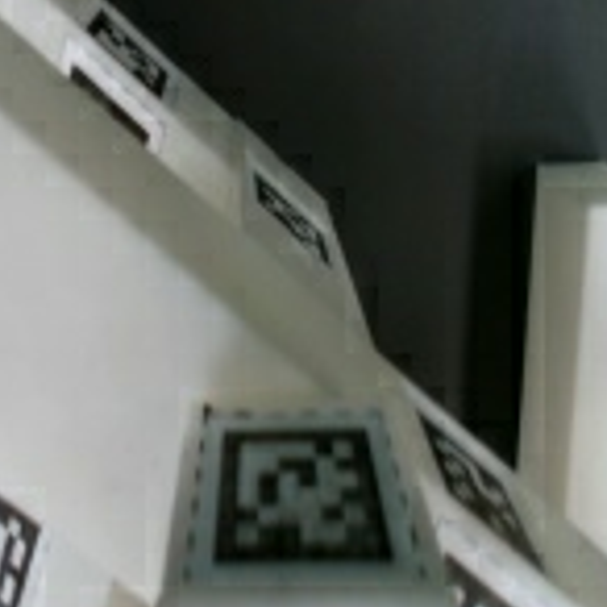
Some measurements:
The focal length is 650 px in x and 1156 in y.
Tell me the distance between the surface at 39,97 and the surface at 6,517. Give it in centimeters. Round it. approx 9 cm
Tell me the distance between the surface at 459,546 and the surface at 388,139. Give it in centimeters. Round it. approx 10 cm
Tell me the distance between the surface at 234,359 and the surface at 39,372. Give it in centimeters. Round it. approx 3 cm
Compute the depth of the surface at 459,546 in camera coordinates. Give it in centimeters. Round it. Roughly 10 cm.
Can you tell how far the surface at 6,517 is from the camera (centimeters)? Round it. About 17 cm.
